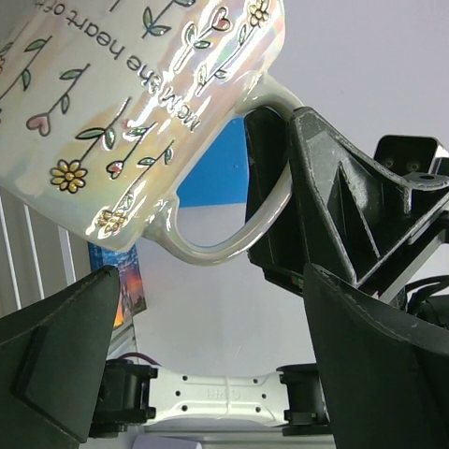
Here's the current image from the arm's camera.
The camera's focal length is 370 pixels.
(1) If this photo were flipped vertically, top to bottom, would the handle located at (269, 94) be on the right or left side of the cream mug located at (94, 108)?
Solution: Right.
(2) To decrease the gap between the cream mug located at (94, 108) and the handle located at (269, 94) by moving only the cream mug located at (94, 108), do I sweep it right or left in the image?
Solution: Right.
